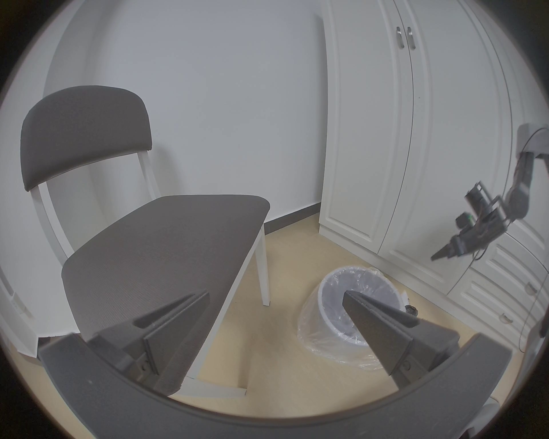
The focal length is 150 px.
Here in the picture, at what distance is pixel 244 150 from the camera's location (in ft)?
2.195

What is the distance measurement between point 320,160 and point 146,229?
106.5 centimetres

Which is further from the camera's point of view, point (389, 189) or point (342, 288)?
point (389, 189)

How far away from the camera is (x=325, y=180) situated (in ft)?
2.572

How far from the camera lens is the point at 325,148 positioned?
984 mm

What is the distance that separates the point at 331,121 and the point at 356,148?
19.3cm

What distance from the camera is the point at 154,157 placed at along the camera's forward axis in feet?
1.487

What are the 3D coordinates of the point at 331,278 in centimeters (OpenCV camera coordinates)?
(15.4, 16.2, 37.2)

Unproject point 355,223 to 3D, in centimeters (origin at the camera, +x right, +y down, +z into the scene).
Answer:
(41.3, 1.9, 70.5)

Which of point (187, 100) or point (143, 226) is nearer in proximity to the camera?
point (143, 226)

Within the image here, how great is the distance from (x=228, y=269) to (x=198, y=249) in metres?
0.056

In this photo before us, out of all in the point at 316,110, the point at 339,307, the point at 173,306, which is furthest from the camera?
the point at 316,110

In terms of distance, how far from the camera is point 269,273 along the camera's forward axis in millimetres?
691

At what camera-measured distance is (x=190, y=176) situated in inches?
22.49

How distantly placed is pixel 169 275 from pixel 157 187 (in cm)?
41.7

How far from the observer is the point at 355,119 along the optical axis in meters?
0.521

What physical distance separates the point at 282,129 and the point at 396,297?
0.874 meters

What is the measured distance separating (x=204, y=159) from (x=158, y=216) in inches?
15.96

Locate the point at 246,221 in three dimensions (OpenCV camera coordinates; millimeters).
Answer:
(-49, 3, 247)

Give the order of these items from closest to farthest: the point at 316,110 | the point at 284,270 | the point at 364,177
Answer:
the point at 364,177 → the point at 284,270 → the point at 316,110

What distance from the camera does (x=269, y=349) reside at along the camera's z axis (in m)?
0.386

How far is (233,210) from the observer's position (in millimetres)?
283

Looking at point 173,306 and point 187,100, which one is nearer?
point 173,306
